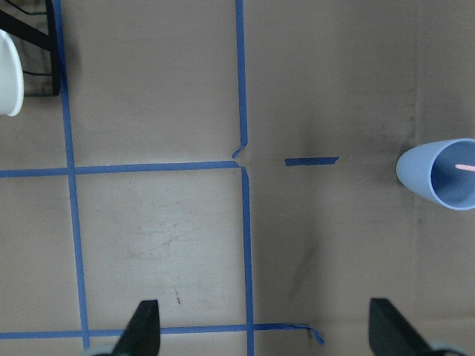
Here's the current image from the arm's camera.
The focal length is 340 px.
[INFO] fingertip distance (the pale-pink chopstick): 37.6 cm
[INFO] vertical gripper jog to the cup at (x=426, y=170) in wrist frame: Up 4.4 cm
[INFO] lateral correction for the cup at (x=426, y=170): Right
[INFO] the cup at (x=426, y=170) forward distance from tips along the approach axis: 22.7 cm
